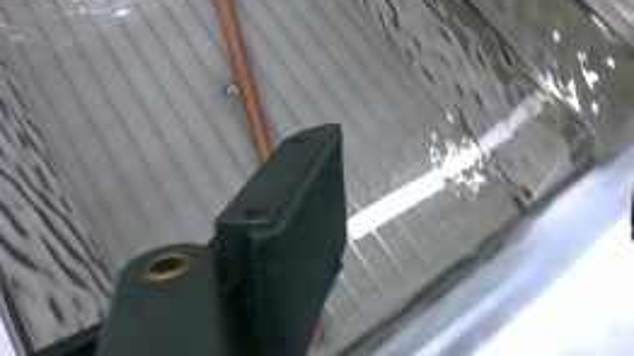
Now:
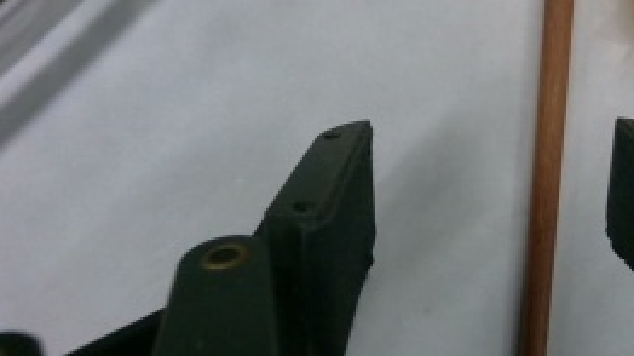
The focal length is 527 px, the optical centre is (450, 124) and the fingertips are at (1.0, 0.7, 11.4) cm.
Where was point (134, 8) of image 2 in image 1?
[473, 343]
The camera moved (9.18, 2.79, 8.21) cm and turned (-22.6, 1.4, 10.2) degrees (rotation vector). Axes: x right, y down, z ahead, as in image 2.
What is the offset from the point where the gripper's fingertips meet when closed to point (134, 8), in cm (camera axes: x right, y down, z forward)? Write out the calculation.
Same point in image 1: (473, 343)
Lens distortion: small
With the camera's turn undone = (473, 343) rotated by (22.6, -1.4, -10.2) degrees = (476, 119)
Disparity in x = 476 − 134 = 342 px
Pixels from centre = 476 − 450 = 26 px
Depth = (focal length × move right − pixels from centre × move ahead) ÷ disparity = (527 × 9.18 − 26 × 8.21) ÷ 342 = (4837.86 − 213.46) ÷ 342 = 4624.4 ÷ 342 = 13.5 cm
Right of the camera = (x − centre x) × depth ÷ focal length = (134 − 450) × 13.5 ÷ 527 = -8.1 cm
Down from the camera = (y − centre y) × depth ÷ focal length = (8 − 124) × 13.5 ÷ 527 = -3.0 cm
Offset = (right, down, depth) − fingertips = (-8.1, -3.0, 13.5) − (1.0, 0.7, 11.4) = (-9.1, -3.7, 2.1) cm
Is that point where the fingertips would close? no
